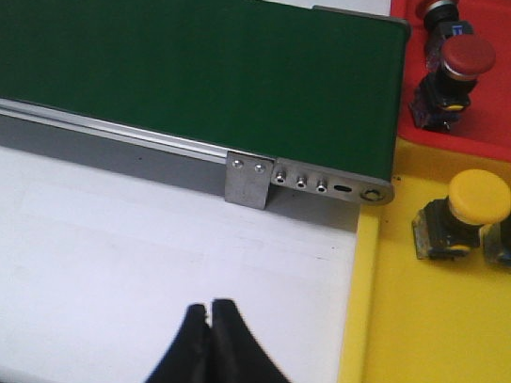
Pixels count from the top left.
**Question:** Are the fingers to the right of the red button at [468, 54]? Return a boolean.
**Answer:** false

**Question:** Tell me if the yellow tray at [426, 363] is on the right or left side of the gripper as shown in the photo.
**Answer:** right

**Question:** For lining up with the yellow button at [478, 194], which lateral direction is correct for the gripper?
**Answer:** right

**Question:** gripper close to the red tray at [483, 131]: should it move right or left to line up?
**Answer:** right

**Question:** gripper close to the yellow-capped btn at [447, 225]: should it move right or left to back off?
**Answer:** left

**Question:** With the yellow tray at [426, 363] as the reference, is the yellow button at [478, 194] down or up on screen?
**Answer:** up

